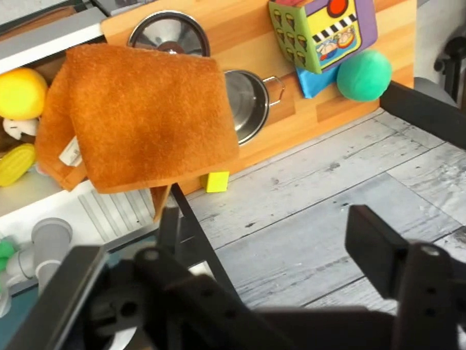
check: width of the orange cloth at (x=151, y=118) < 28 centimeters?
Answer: yes
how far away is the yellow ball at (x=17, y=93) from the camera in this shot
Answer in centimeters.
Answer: 43.0 centimeters
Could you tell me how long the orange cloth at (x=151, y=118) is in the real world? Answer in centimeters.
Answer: 22.6 centimeters
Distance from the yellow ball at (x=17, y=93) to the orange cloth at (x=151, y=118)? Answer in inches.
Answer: 6.4 inches
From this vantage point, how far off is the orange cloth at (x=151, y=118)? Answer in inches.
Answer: 15.8 inches
